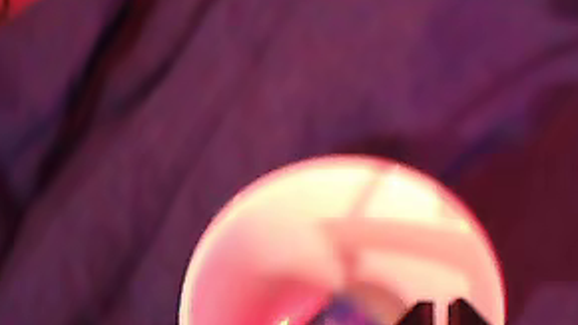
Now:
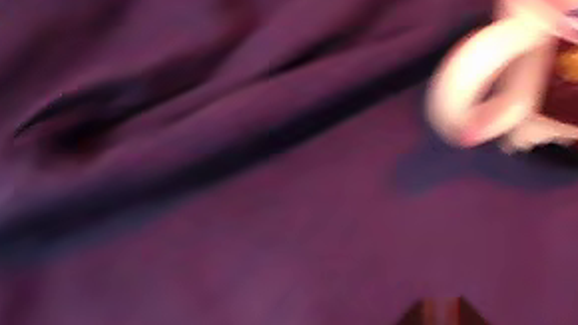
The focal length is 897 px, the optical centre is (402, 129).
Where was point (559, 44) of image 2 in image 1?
out of view
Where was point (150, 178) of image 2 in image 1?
out of view
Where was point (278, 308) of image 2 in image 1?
out of view
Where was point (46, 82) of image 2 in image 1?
out of view
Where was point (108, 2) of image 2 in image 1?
out of view
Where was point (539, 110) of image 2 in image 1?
out of view
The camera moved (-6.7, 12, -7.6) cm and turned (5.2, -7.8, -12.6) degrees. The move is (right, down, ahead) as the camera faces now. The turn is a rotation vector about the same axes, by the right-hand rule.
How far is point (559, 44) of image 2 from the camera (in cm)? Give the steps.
Same point in image 1: out of view, so can't triangulate
Estimated depth ≈ 28.5 cm
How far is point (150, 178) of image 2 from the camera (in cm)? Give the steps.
Same point in image 1: out of view, so can't triangulate
Estimated depth ≈ 28.9 cm
